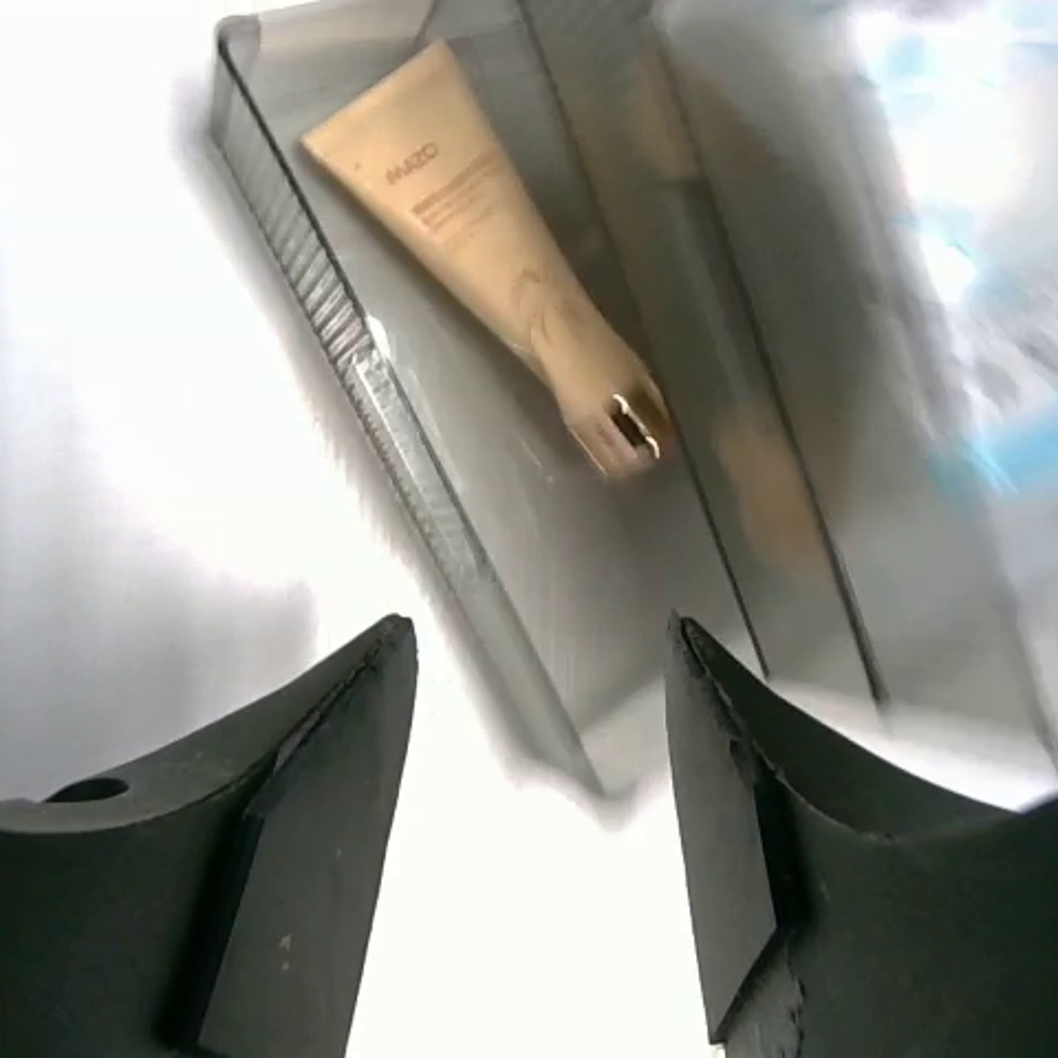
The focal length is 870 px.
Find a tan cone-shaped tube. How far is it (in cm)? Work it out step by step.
Pixel: (415, 153)
Edge pixels: (371, 88), (643, 469)
Span in pixels = √((643 − 371)² + (469 − 88)²) = 468 px
Actual span ≈ 14.9 cm
Depth = focal length × actual span / span in pixels = 870 × 14.9 / 468 = 27.7 cm
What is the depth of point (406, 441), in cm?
29.1
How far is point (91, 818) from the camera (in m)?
0.064
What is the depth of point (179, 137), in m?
0.260
